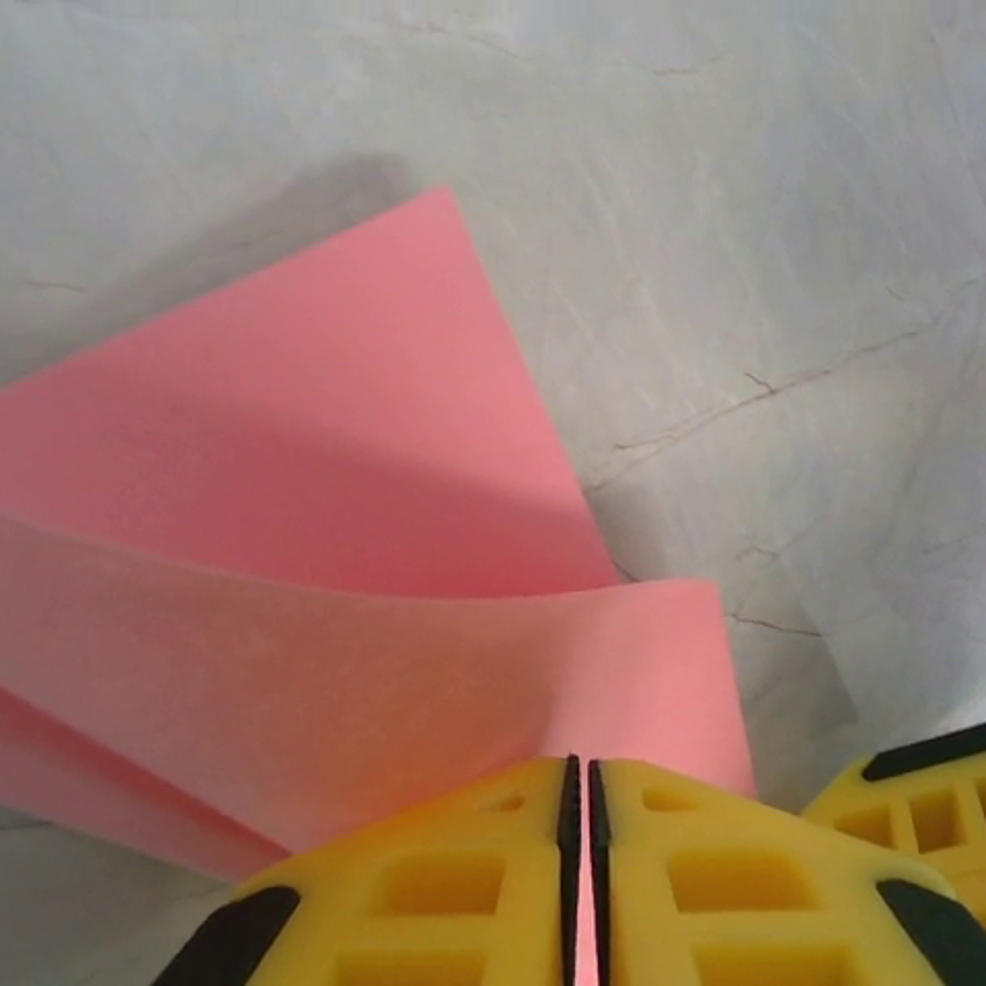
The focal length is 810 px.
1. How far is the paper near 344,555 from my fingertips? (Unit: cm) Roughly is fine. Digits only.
4
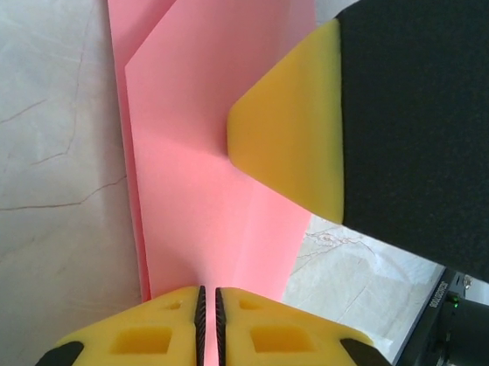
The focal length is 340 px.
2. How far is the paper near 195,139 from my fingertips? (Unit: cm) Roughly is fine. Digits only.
5
